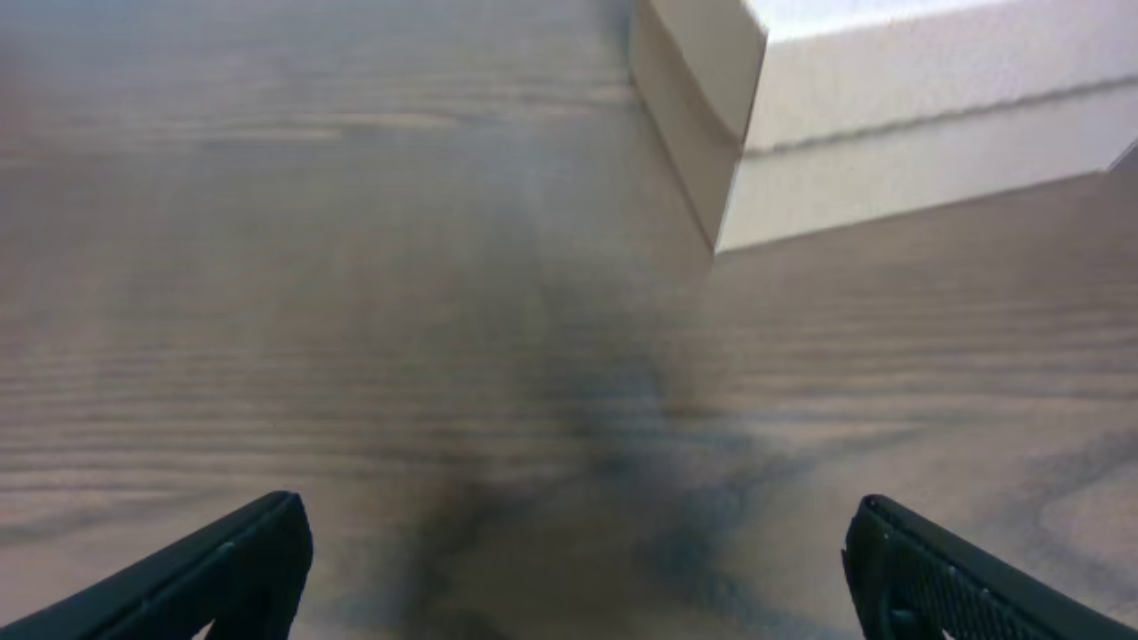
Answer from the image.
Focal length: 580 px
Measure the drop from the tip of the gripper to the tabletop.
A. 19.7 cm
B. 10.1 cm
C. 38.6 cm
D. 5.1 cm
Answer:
B
